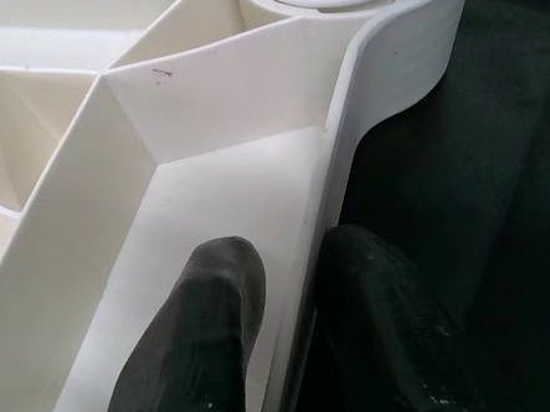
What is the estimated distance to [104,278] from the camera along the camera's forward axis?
13.2 centimetres

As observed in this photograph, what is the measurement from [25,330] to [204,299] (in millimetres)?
56

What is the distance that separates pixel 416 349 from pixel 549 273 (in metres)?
0.06

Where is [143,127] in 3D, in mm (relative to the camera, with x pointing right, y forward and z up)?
(-36, 137, 22)

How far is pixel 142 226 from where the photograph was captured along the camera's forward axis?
141 mm

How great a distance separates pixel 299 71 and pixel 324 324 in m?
0.06

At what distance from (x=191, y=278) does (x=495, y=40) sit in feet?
0.36

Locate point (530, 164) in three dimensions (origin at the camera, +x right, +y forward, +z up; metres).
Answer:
(0.056, 0.117, 0.009)

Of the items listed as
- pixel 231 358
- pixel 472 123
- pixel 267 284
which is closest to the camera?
pixel 231 358

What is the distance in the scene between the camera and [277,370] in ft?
0.26

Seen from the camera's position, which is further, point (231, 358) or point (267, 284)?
point (267, 284)

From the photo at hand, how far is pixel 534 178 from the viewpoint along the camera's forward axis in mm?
116

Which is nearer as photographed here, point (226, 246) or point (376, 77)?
point (226, 246)

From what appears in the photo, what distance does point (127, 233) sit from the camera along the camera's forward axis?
0.14 meters

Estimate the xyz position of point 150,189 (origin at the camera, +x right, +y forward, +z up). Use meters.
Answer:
(-0.036, 0.147, 0.005)

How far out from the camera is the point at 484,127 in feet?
0.41

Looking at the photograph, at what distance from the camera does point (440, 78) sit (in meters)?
0.12

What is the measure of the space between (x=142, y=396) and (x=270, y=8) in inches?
3.34

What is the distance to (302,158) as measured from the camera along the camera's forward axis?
12.4cm

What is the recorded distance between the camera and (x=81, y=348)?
0.396 ft

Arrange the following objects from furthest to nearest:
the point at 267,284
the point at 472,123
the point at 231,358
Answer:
1. the point at 472,123
2. the point at 267,284
3. the point at 231,358

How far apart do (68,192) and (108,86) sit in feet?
0.10

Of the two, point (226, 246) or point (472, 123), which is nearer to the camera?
point (226, 246)
